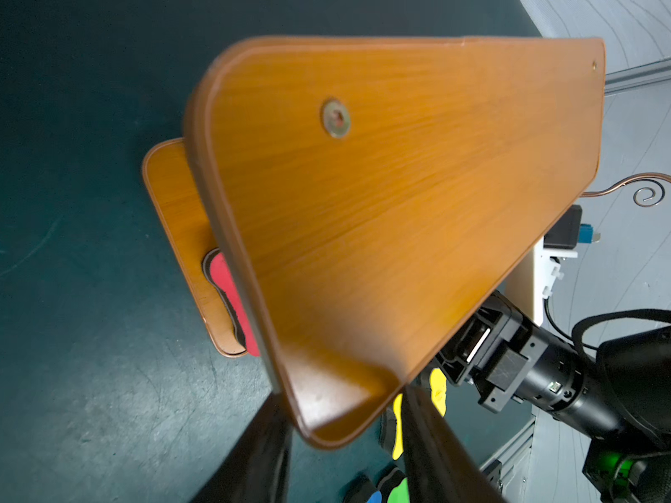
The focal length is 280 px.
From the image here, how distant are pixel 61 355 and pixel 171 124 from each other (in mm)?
127

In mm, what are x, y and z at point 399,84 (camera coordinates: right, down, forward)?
(17, -42, 74)

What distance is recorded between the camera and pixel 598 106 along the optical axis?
19.4cm

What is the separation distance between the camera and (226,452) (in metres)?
0.212

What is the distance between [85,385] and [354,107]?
0.635 ft

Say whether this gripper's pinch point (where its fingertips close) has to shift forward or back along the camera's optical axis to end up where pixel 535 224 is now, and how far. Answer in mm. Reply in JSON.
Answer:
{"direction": "forward", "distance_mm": 42}

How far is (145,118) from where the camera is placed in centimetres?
15.8

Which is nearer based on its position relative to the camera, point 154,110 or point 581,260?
point 154,110

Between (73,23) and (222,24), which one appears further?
(222,24)

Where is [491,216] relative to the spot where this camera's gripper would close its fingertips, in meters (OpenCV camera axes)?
(0.058, -0.061, 0.015)

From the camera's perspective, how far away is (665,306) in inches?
19.58

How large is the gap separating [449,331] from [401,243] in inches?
1.58

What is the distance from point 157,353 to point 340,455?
7.98 inches

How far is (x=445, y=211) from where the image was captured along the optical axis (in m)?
0.092

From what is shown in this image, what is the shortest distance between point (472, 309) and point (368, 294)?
0.056 meters

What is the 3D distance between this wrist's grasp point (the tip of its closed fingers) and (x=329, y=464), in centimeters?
23.0

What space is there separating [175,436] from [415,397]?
180mm

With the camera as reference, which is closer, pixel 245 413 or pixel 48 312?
pixel 48 312

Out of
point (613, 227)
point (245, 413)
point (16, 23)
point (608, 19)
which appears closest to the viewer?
point (16, 23)

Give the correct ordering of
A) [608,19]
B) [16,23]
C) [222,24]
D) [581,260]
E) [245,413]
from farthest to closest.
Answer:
[581,260] > [608,19] > [245,413] > [222,24] > [16,23]

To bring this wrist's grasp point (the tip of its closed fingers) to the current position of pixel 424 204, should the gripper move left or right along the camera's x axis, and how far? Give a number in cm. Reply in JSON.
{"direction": "right", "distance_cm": 2.3}

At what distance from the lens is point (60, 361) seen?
15.2 centimetres

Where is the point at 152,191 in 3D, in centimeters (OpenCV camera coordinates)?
(-10.2, -3.2, 16.3)

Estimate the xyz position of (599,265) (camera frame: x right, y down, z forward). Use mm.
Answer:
(560, 28, 570)

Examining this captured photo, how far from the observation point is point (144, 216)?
164 mm

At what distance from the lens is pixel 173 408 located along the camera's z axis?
0.611ft

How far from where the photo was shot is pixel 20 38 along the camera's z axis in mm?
129
